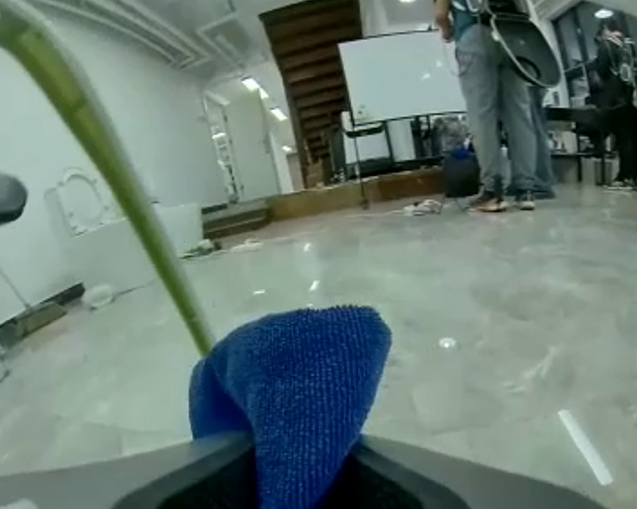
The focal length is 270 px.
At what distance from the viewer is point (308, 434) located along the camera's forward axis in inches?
2.87

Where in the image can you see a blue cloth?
(296, 425)

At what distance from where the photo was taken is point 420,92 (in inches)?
96.31

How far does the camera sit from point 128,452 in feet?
0.858

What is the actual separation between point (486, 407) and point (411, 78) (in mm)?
2953

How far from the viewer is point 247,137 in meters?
4.719

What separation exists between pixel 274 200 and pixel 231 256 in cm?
174.6

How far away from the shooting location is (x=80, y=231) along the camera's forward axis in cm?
122.5

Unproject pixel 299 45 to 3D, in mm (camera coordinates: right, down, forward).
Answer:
(-220, -2960, 3440)

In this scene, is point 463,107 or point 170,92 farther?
point 170,92

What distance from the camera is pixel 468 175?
2313 mm

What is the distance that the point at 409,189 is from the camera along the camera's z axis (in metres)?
2.957

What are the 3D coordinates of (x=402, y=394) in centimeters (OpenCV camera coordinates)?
(11.3, 18.0, 31.8)

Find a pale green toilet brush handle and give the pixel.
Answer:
(92, 144)

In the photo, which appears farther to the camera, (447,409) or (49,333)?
(49,333)

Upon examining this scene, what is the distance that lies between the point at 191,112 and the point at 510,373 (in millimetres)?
4546

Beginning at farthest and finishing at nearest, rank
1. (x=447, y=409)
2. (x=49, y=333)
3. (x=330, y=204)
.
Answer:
(x=330, y=204)
(x=49, y=333)
(x=447, y=409)

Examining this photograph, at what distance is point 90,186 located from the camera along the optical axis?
4.489 feet

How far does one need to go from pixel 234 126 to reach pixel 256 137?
1.642ft
